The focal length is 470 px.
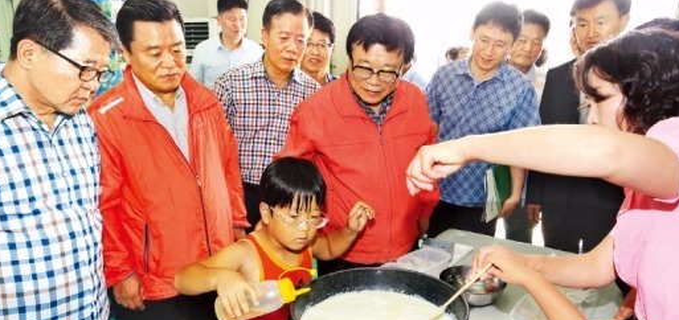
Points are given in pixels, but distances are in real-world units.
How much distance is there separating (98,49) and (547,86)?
2.22 meters

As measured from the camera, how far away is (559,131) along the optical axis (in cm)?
77

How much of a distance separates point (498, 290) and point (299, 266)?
0.65m

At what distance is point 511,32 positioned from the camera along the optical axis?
232 cm

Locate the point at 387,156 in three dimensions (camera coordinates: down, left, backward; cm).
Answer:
(-1, -18, -177)

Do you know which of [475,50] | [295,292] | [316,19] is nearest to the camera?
[295,292]

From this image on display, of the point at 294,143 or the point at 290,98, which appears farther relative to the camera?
the point at 290,98

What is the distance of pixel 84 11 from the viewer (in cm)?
122

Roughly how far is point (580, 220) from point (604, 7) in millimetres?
1068

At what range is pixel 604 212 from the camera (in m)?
2.34

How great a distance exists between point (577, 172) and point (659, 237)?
28 centimetres

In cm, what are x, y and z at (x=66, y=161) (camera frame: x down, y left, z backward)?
(1, 75, -131)

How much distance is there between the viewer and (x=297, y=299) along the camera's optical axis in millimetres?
1058

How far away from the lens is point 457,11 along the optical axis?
449cm

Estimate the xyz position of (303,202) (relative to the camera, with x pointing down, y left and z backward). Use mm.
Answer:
(137, 113, -1499)

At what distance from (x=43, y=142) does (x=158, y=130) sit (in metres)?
0.41

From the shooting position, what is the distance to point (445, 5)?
454cm

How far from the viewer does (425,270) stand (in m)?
1.61

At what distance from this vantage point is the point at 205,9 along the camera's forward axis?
5053 millimetres

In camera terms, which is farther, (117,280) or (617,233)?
(117,280)

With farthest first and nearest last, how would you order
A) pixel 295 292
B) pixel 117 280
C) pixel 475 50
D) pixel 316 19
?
pixel 316 19 > pixel 475 50 > pixel 117 280 > pixel 295 292

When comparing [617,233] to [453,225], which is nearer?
[617,233]

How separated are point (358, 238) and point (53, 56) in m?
1.11
